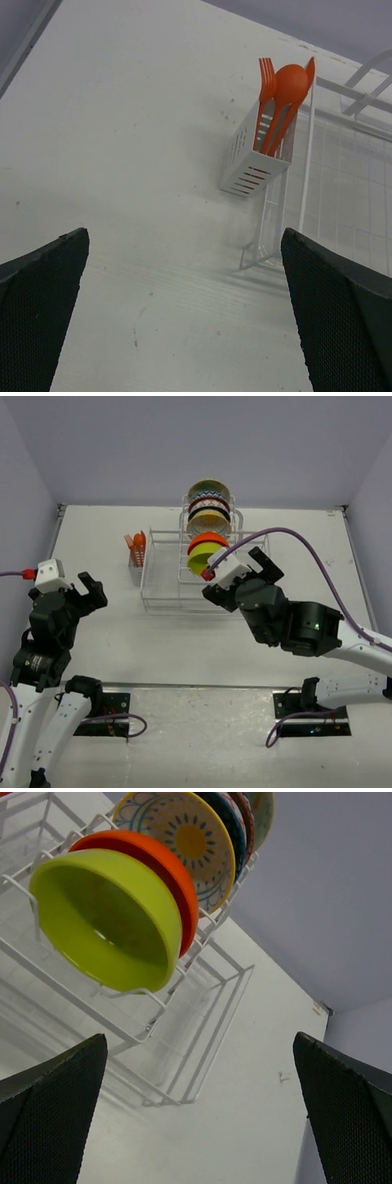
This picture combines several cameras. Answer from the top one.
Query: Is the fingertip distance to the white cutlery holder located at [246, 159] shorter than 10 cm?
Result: No
